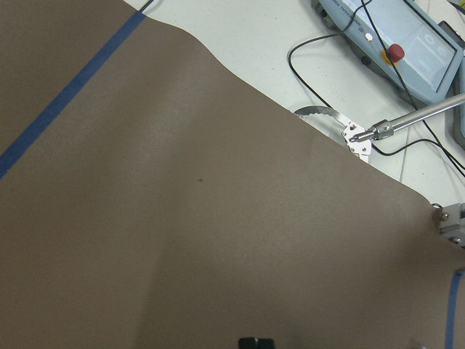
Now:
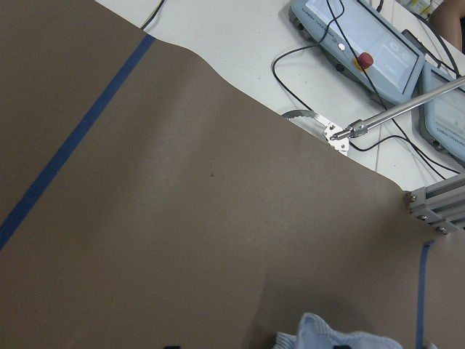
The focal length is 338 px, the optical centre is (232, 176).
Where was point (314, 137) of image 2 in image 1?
[329, 139]
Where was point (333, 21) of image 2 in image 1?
[362, 7]
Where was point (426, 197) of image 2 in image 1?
[461, 216]
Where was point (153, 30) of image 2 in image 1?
[154, 11]
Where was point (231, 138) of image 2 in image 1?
[228, 136]
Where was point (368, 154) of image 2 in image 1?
[392, 159]
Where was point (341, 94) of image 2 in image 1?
[366, 91]
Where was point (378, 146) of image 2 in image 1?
[405, 150]
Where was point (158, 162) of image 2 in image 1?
[134, 162]
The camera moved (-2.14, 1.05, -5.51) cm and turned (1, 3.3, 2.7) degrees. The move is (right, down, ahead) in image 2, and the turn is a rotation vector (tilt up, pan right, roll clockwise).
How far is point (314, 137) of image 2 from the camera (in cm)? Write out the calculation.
Same point in image 1: (329, 139)
Lens distortion: small
Without the rotation = (329, 139) rotated by (-1, -3.3, -2.7) degrees = (306, 141)
Parallax in x = 306 - 314 = -8 px, too small to triangulate
Estimated depth ≈ 40.5 cm
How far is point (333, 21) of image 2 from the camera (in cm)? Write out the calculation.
Same point in image 1: (362, 7)
Lens distortion: small
Without the rotation = (362, 7) rotated by (-1, -3.3, -2.7) degrees = (331, 12)
Parallax in y = 12 - 21 = -9 px, too small to triangulate
Estimated depth ≈ 64.9 cm
